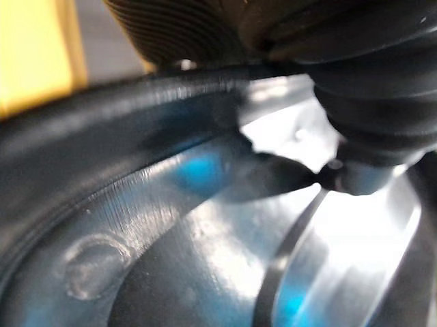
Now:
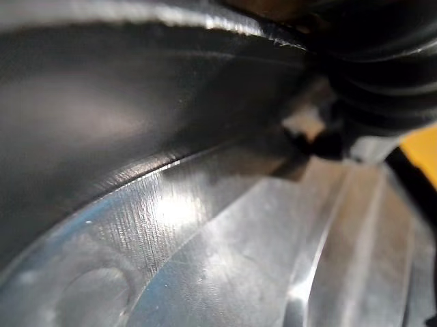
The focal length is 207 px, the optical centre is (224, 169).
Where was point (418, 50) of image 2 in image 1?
on the gripper
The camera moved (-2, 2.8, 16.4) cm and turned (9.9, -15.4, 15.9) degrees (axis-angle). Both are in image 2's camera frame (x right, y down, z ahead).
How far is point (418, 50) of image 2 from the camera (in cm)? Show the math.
In image 1: it moves with the camera, so can't triangulate
Estimated depth ≈ 4.1 cm
